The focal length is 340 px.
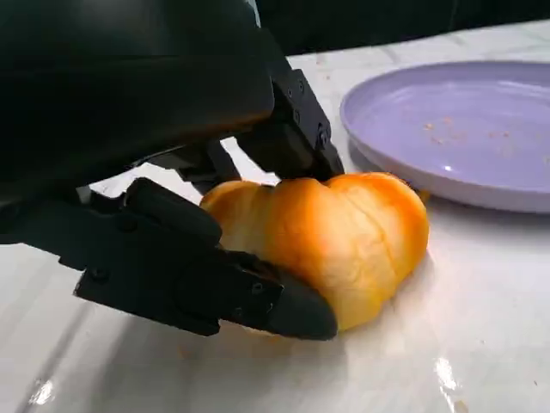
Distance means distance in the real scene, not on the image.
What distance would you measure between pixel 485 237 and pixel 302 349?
105 millimetres

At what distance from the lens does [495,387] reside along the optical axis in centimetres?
11.1

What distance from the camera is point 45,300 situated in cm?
16.5

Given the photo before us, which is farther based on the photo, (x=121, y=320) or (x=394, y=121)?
(x=394, y=121)

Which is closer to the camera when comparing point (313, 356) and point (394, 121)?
point (313, 356)

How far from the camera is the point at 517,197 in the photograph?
0.141 m

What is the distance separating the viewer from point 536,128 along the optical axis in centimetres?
22.3

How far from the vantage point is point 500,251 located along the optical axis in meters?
0.156

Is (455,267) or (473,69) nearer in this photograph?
(455,267)

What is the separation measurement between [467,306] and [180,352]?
11.8 centimetres

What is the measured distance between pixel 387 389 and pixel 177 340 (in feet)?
0.277

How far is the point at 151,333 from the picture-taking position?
5.73 inches

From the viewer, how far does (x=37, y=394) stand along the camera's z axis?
0.129m

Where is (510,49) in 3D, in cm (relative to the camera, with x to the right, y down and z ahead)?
(26.6, -18.3, 38.5)

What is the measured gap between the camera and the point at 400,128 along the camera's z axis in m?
0.241

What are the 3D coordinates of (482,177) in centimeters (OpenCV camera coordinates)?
(11.6, -1.7, 19.2)

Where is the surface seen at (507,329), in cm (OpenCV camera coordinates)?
(8.6, 4.6, 12.7)

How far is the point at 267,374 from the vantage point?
0.126 meters

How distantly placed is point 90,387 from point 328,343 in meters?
0.094

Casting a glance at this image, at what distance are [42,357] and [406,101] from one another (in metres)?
0.271
